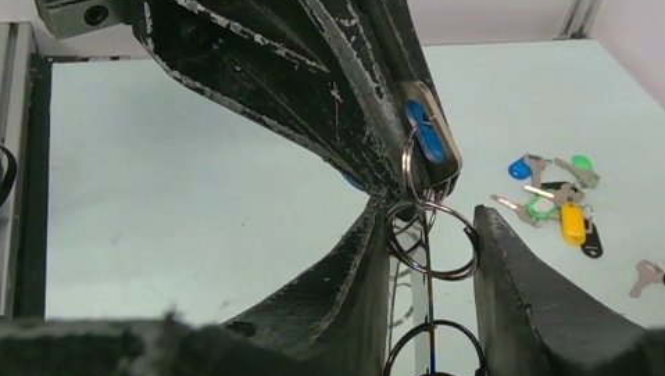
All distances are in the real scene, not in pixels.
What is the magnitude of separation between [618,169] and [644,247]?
0.11 meters

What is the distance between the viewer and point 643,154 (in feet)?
2.15

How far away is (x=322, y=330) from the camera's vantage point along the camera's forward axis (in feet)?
0.25

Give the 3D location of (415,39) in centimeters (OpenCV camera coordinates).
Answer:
(1.8, -3.3, 12.8)

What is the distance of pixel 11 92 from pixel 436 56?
45.5 cm

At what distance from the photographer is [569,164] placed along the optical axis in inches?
24.50

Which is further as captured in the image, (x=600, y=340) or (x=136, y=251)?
(x=136, y=251)

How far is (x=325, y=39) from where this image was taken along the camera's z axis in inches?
5.04

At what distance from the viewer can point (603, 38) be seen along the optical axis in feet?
2.70

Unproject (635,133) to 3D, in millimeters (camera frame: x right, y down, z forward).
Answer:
(368, -65, 677)

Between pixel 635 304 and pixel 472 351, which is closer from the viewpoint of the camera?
pixel 472 351

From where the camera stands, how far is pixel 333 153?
5.67 inches

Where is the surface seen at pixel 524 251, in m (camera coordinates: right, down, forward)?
(0.035, 0.012, 0.106)

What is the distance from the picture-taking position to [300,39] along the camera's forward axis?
0.14 metres

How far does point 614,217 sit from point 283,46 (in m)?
0.54

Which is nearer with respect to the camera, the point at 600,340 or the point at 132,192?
the point at 600,340

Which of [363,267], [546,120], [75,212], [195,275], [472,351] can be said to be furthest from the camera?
[546,120]

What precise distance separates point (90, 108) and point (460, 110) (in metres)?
0.38

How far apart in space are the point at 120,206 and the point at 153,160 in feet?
0.19

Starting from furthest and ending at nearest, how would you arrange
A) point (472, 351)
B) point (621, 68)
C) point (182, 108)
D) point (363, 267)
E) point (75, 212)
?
1. point (621, 68)
2. point (182, 108)
3. point (75, 212)
4. point (472, 351)
5. point (363, 267)

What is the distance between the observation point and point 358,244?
0.12 metres

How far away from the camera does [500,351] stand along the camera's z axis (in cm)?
9.3

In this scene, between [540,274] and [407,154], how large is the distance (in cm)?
4.2
